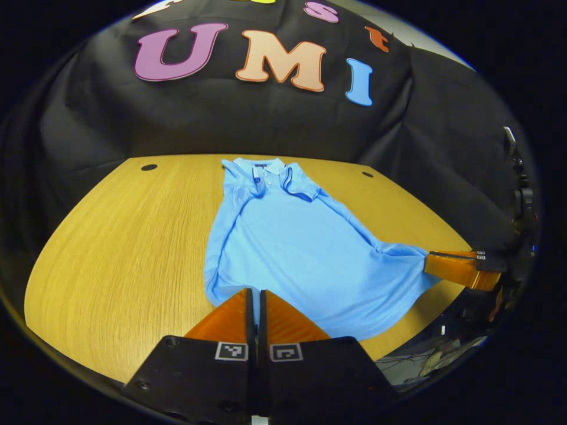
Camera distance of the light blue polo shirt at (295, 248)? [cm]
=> 28.9 cm.
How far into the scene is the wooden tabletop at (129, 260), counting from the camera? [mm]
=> 196 mm.
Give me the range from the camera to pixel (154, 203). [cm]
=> 32.1 cm.
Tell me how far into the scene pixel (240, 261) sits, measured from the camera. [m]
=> 0.245 m.
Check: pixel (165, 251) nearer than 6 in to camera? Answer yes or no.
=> No.
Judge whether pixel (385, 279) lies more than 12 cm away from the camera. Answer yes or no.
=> Yes.
